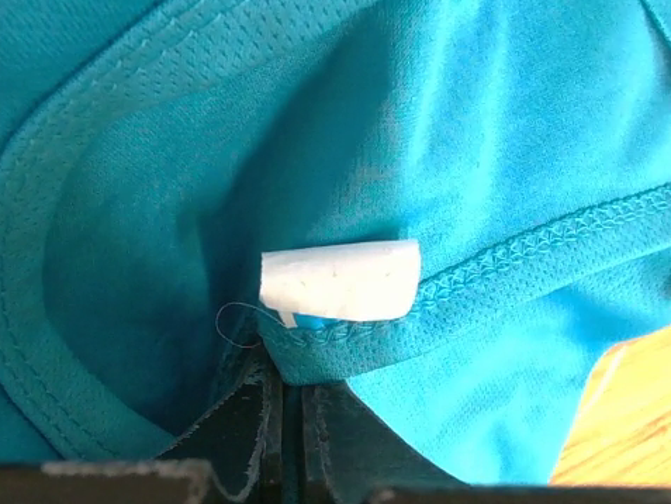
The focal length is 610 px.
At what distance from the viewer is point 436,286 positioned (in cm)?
10.7

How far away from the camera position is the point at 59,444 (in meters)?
0.114

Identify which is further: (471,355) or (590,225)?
(471,355)

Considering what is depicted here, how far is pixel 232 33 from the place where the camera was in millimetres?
93

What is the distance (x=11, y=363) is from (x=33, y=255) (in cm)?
2.1

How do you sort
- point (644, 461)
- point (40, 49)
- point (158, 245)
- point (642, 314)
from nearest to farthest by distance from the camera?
1. point (40, 49)
2. point (158, 245)
3. point (642, 314)
4. point (644, 461)

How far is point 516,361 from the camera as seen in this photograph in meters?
0.183

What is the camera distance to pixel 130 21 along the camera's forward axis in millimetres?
91

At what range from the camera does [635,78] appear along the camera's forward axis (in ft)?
0.390

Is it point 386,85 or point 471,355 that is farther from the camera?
point 471,355

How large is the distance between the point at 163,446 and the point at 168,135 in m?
0.065

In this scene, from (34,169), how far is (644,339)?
22.5cm

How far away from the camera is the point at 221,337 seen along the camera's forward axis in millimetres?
121

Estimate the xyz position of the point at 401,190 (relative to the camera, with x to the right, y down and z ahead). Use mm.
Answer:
(10, -10, 99)

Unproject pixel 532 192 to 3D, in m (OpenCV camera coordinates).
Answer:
(0.036, -0.011, 0.115)

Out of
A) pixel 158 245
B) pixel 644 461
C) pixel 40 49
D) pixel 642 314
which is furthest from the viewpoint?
pixel 644 461

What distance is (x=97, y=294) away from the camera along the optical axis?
10.9cm

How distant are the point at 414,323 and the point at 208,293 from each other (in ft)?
0.132

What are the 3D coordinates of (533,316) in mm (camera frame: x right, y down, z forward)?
(54, 18, 168)

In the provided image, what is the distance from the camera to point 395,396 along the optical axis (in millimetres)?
166

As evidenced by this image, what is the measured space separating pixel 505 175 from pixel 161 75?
62mm

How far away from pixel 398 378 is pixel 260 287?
0.252 feet

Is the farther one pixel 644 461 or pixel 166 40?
pixel 644 461
